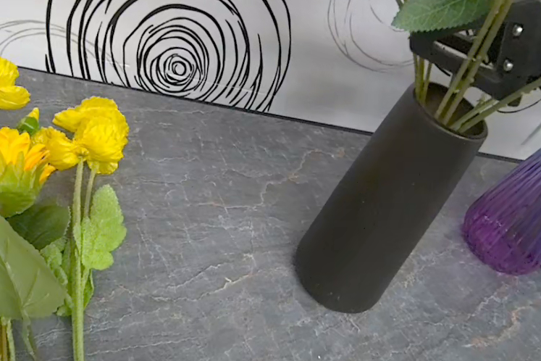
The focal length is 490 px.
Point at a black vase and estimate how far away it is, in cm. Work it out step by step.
Location: (397, 184)
Opposite edges: (347, 172), (428, 227)
Apparent size = √((428 - 347)² + (227 - 172)²) = 98 px
True size ≈ 7.9 cm
Distance from the camera = focal length · true size / apparent size = 490 · 7.9 / 98 = 39.5 cm
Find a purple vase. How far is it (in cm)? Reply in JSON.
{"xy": [518, 220], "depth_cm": 59.0}
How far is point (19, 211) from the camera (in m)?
0.40
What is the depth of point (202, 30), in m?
0.63
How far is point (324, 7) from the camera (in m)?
0.65
